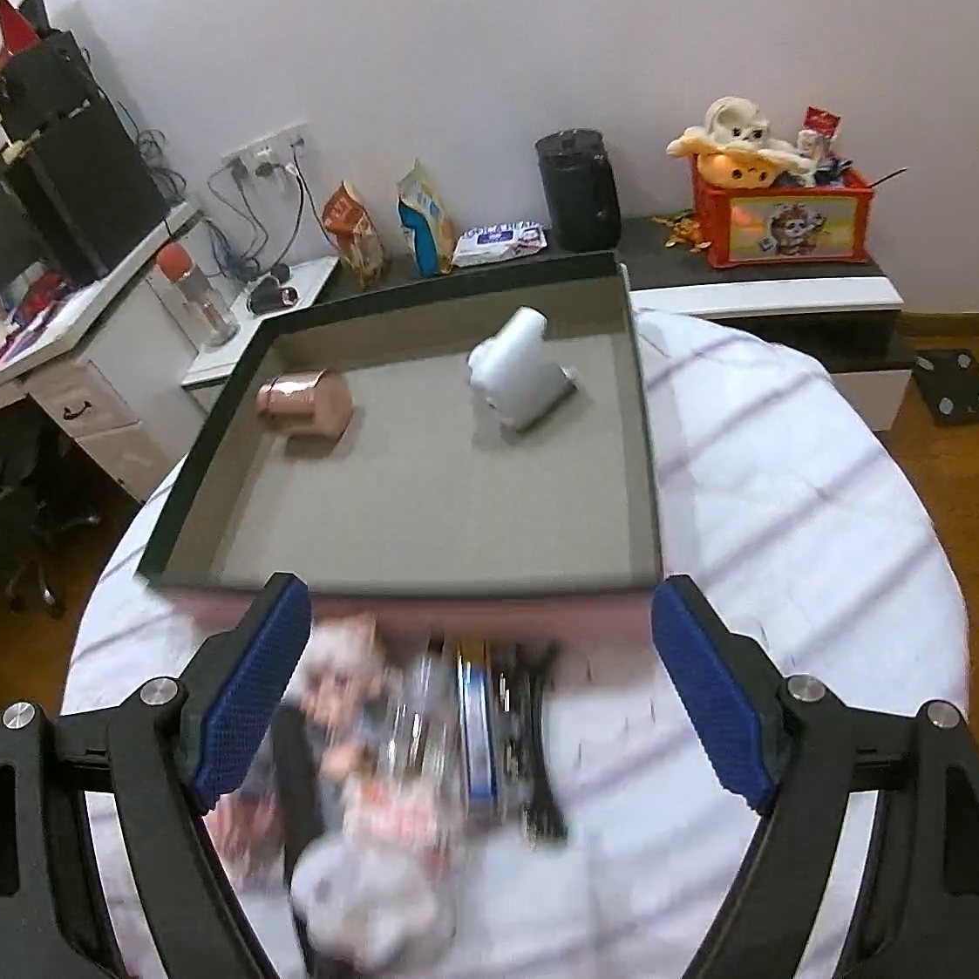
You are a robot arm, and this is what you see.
### Suppose a camera move to centre the rose-gold jar is too small. Which side of centre will the rose-gold jar still be on, left or right?
1. right
2. left
2

### Shifting the rose-gold jar which way, left or right in the camera view, would widen the horizontal gap between it and the black kettle?
1. left
2. right
1

### Suppose a cable pulls the rose-gold jar and the black kettle toward the lens at the same speed. Does the black kettle arrive first?
1. no
2. yes
1

### Treating the picture as a map oriented with south at the top, which is further south: the black kettle or the rose-gold jar?
1. the black kettle
2. the rose-gold jar
1

### Does `assert z(the black kettle) <= z(the rose-gold jar)` pass, with z the distance along the camera's optical axis?
1. no
2. yes
1

